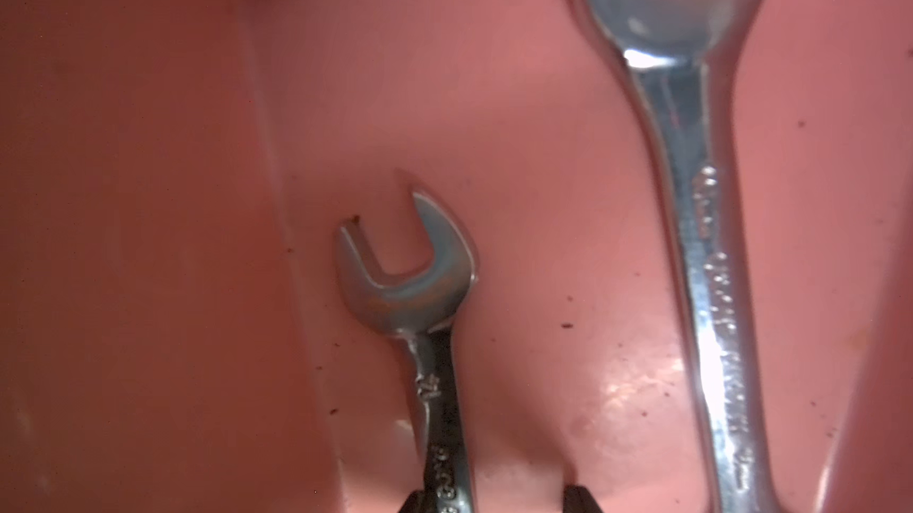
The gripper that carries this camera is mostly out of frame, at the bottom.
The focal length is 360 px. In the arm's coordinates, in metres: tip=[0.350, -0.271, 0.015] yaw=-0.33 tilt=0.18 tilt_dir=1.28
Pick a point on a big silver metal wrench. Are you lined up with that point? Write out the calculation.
Big silver metal wrench: at (674, 34)
Going straight down, the gripper lands at: (504, 488)
Offset right in the picture ≈ 0.031 m
Offset up in the picture ≈ 0.101 m
Picture right, in the arm's axes = (cos(yaw), sin(yaw)) = (cos(-0.33), sin(-0.33)) = (0.946, -0.324)
Picture up, in the arm's axes = (-sin(yaw), cos(yaw)) = (0.324, 0.946)
Move = offset right × picture right + offset up × picture up = 0.031 × (0.946, -0.324) + 0.101 × (0.324, 0.946) = (0.062, 0.086) m
Goal = tip + move = (0.350, -0.271) + (0.062, 0.086) = (0.412, -0.185) m
Length of the move = √(0.062² + 0.086²) = 0.106 m
Lined up (within 0.02 m)? 0.106 ≥ 0.02, so no
